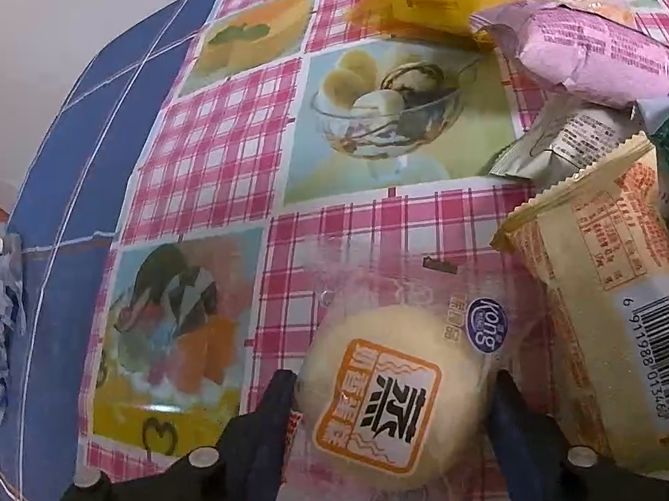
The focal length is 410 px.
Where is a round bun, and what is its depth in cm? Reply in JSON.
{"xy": [391, 398], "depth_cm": 9.8}
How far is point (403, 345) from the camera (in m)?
0.10
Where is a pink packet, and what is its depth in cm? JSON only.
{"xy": [572, 50], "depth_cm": 11.4}
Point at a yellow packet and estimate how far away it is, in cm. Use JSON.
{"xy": [646, 395], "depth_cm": 8.5}
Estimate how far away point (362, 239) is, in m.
0.17
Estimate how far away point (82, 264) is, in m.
0.24
